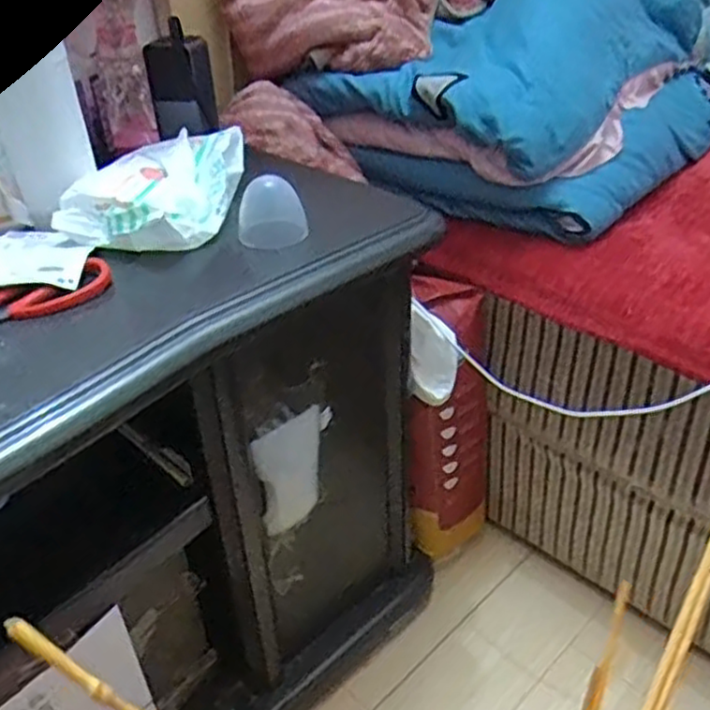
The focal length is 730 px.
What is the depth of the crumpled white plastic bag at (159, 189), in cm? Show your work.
Edges: (61, 195), (236, 190)
Real size ≈ 16.2 cm
Apparent size = √((236 − 61)² + (195 − 190)²) = 175 px
Depth = focal length × real size ÷ apparent size = 730 × 16.2 ÷ 175 = 67.6 cm
